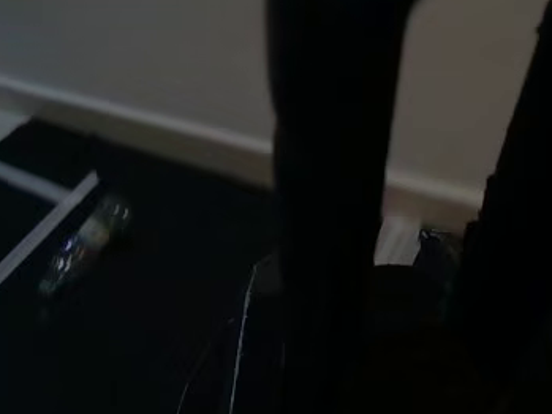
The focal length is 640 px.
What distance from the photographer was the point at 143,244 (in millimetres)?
1009

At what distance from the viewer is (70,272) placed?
0.976 metres

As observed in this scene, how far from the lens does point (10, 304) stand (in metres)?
0.976

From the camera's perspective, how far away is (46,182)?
113.4 centimetres

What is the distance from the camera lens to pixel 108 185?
110.3 centimetres

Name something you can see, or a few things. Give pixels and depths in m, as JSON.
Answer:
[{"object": "bottle", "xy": [87, 240], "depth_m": 0.986}]
